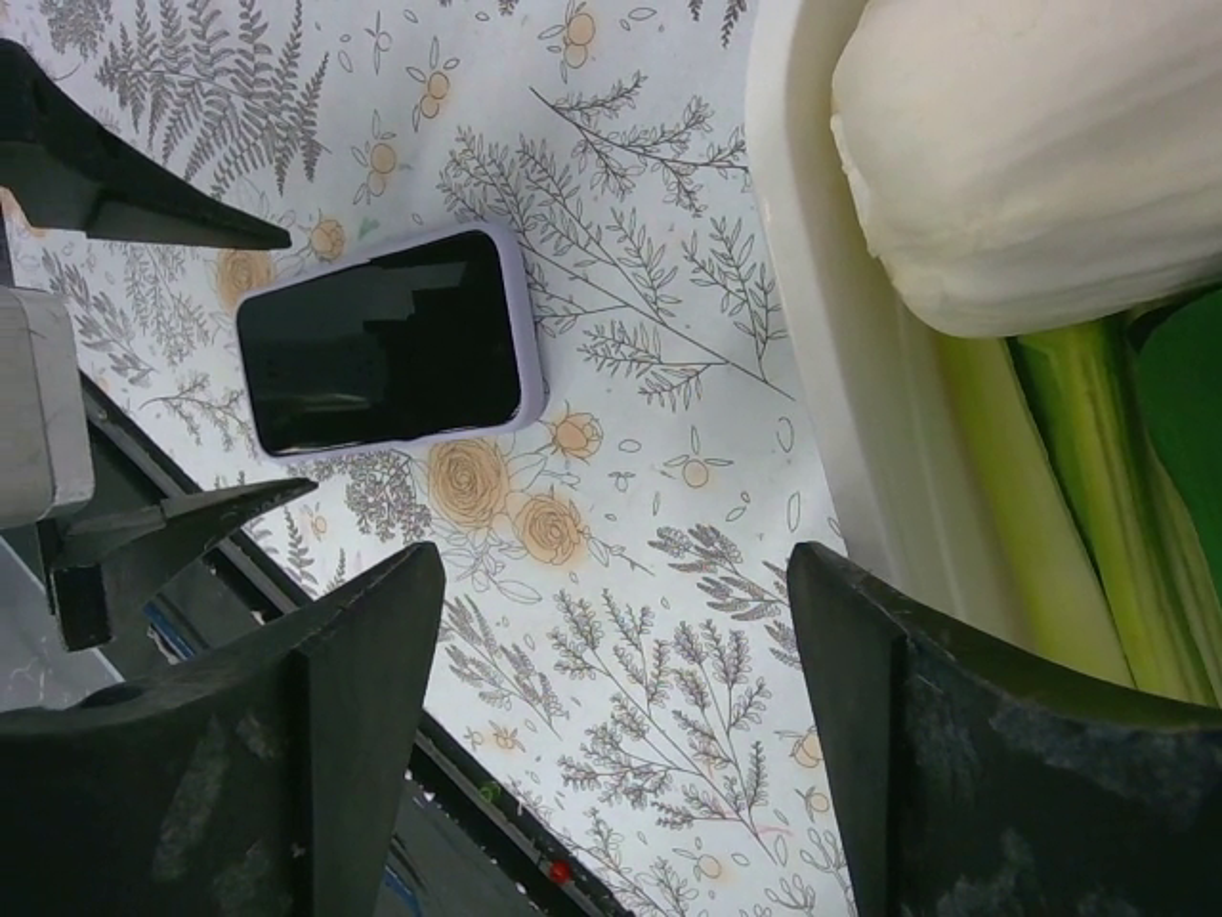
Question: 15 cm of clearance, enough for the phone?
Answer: yes

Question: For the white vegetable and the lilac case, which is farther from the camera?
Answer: lilac case

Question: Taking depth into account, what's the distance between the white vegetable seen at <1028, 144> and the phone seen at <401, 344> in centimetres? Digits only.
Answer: 22.6

